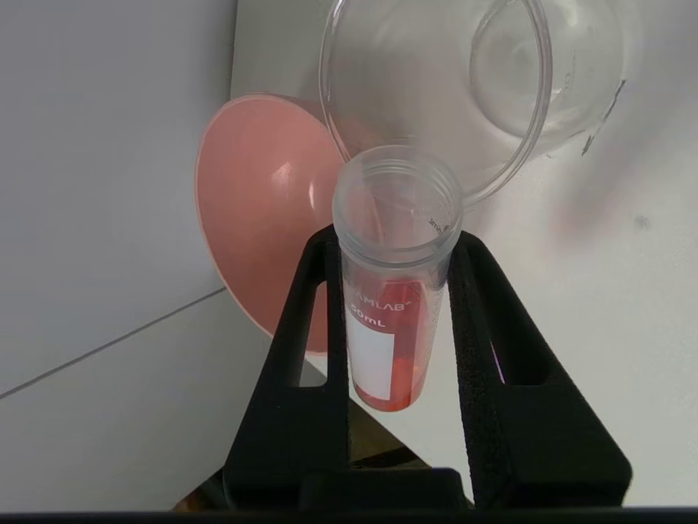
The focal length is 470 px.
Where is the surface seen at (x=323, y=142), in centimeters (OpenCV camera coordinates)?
(-1.6, -7.3, 28.8)

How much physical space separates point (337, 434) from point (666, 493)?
0.266 metres

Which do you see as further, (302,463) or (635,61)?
(635,61)

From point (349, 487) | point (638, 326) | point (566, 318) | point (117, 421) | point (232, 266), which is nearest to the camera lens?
point (349, 487)

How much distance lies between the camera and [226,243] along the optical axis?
317mm

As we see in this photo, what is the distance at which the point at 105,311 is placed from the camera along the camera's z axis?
37.9 centimetres

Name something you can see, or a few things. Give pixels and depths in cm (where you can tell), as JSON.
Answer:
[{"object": "pink bowl", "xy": [260, 219], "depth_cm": 32.3}, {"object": "clear beaker", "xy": [406, 95]}]

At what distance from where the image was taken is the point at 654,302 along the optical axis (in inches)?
8.58

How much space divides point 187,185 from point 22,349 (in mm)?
167

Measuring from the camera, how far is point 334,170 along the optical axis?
29.7cm

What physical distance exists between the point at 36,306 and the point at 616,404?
373 mm

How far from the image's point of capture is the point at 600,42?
19.5 centimetres

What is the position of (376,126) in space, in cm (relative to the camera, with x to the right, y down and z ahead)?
(1.1, -5.3, 18.3)

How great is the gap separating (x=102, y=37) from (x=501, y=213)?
0.247m

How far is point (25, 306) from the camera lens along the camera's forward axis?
0.321 meters

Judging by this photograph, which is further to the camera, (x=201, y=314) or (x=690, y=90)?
(x=201, y=314)

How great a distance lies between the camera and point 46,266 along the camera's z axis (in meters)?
0.318

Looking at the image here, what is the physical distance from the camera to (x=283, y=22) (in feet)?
0.992
